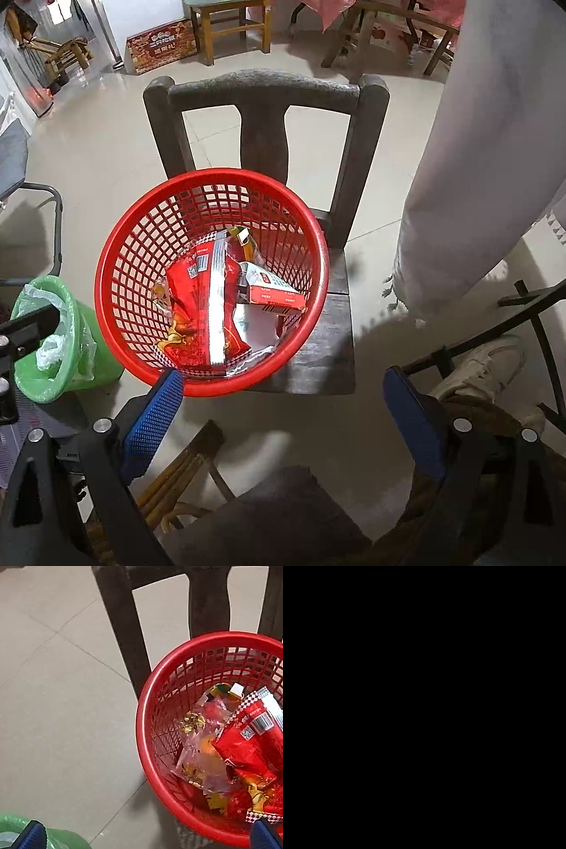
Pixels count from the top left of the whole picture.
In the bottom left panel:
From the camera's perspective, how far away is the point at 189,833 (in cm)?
32.1

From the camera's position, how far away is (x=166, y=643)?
78.9 centimetres

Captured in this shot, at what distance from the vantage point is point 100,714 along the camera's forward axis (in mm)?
709

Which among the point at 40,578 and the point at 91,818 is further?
the point at 40,578

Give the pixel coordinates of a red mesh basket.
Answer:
[161, 694]

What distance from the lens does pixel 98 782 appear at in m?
0.63

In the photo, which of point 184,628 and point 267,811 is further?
point 184,628

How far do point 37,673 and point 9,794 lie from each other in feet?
1.34

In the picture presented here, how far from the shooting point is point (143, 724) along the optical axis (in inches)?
8.35

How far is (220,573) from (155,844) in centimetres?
57.7

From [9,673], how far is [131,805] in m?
0.65

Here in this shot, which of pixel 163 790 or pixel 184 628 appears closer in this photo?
pixel 163 790

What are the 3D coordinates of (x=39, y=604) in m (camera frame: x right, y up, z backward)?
(-0.443, 0.467, -0.977)

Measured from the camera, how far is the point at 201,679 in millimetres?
294

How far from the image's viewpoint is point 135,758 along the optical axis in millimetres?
643

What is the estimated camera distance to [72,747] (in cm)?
67.9

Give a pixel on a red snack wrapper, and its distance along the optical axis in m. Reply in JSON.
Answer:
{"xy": [262, 742], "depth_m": 0.200}

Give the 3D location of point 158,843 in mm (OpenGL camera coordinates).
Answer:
(40, -330, -548)

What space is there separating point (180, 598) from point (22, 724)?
27.70 inches
